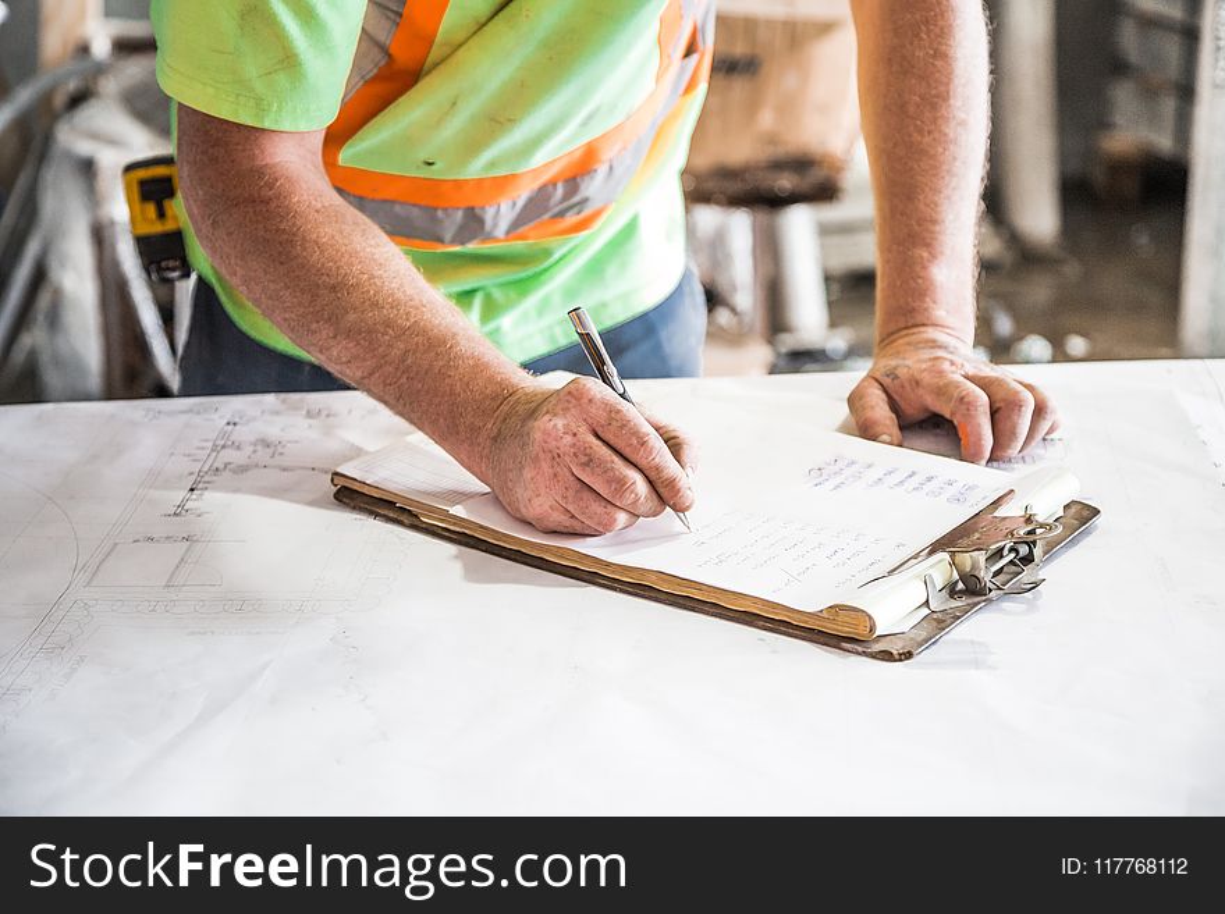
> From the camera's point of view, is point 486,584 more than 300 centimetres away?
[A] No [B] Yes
A
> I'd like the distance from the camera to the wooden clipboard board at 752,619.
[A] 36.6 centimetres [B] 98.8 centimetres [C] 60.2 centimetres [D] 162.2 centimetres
B
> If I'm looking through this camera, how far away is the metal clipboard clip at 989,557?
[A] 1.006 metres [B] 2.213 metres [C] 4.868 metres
A
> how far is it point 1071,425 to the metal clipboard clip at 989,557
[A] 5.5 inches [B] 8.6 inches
B
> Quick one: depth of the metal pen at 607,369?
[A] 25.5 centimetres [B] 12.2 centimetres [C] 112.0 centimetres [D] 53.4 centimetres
C
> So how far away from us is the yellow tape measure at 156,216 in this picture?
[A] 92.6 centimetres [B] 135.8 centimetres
B
